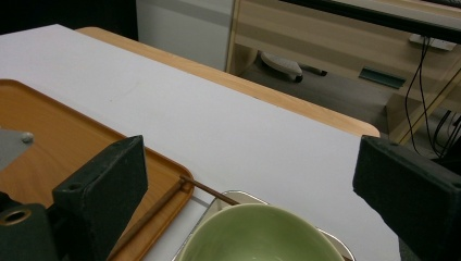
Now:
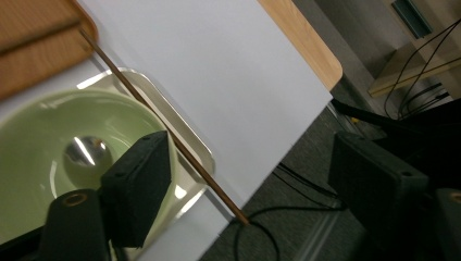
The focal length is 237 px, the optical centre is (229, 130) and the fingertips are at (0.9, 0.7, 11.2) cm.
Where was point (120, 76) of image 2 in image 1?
[224, 198]
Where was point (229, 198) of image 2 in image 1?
out of view
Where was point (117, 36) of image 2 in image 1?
[203, 172]
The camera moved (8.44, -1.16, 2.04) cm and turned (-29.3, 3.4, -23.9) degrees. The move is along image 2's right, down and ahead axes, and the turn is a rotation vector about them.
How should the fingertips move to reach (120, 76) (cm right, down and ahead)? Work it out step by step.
In image 1: (224, 198)
Lens distortion: small
With the camera's turn undone = (224, 198) rotated by (29.3, -3.4, 23.9) degrees = (208, 67)
Disparity in x = 208 - 120 = 88 px
Pixels from centre = 208 - 229 = -21 px
Depth = (focal length * move right - pixels from centre * move ahead) / disparity = (237 * 8.44 - (-21) * 2.04) / 88 = (2000.28 - (-42.84)) / 88 = 2043.12 / 88 = 23.2 cm
Right of the camera = (x - centre x) * depth / focal length = (120 - 229) * 23.2 / 237 = -10.7 cm
Down from the camera = (y - centre y) * depth / focal length = (76 - 130) * 23.2 / 237 = -5.3 cm
Offset = (right, down, depth) - fingertips = (-10.7, -5.3, 23.2) - (0.9, 0.7, 11.2) = (-11.6, -6.0, 12.0) cm
Between the fingers? no
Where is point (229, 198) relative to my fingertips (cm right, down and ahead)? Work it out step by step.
In image 1: out of view, so can't triangulate
Estimated depth ≈ 23.6 cm
Right of the camera = (x - centre x) * depth / focal length = (229 - 229) * 23.6 / 237 = 0.0 cm
Down from the camera = (y - centre y) * depth / focal length = (198 - 130) * 23.6 / 237 = 6.8 cm
Offset = (right, down, depth) - fingertips = (0.0, 6.8, 23.6) - (0.9, 0.7, 11.2) = (-0.9, 6.1, 12.4) cm
Between the fingers? no
